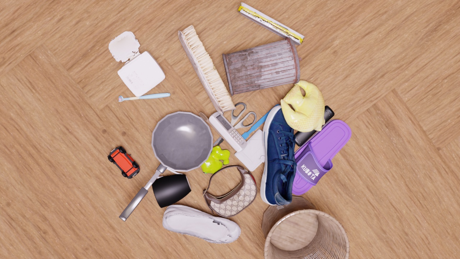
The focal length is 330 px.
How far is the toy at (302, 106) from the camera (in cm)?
96.2
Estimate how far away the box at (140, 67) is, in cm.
94.2
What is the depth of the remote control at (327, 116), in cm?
101.0
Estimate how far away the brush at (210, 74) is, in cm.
94.8
